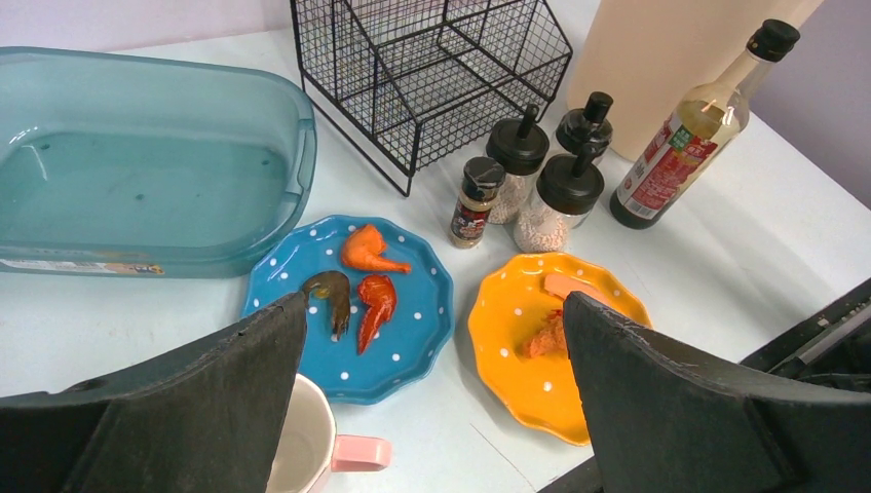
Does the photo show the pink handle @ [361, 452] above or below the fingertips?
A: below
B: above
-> A: below
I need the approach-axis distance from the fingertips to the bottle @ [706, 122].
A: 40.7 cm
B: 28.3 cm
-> B: 28.3 cm
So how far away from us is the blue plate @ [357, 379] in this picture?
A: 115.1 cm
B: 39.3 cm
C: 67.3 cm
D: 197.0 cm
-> B: 39.3 cm
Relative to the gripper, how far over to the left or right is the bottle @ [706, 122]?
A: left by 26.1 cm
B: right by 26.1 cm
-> B: right by 26.1 cm
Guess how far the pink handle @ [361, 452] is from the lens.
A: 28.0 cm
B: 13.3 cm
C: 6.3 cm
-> A: 28.0 cm
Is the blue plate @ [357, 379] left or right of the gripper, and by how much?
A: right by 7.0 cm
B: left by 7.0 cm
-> B: left by 7.0 cm
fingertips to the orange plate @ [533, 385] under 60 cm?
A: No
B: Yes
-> B: Yes
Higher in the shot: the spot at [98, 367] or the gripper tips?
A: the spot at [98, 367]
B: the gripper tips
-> B: the gripper tips
